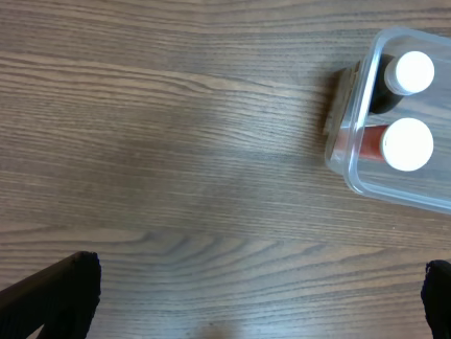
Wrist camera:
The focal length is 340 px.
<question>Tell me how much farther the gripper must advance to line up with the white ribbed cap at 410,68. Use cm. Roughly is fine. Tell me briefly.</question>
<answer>17 centimetres in the pointing direction.</answer>
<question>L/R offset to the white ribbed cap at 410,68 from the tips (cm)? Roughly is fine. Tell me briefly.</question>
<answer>Estimate: 11 centimetres right.</answer>
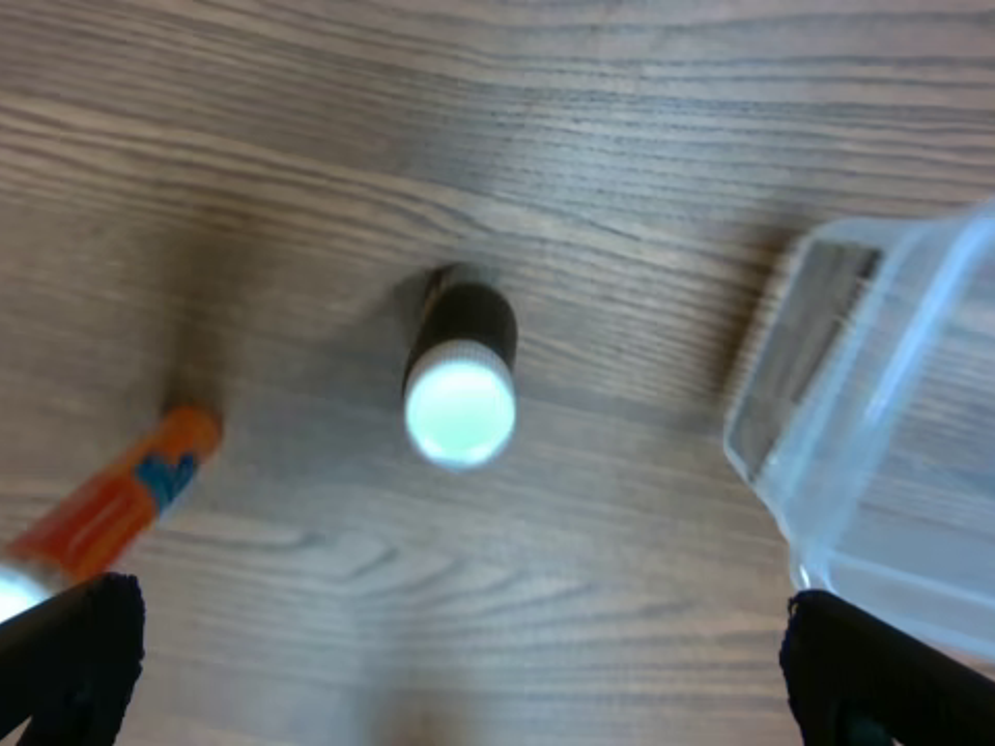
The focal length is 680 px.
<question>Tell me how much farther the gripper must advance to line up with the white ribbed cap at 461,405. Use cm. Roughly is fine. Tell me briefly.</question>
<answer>8 centimetres in the pointing direction.</answer>
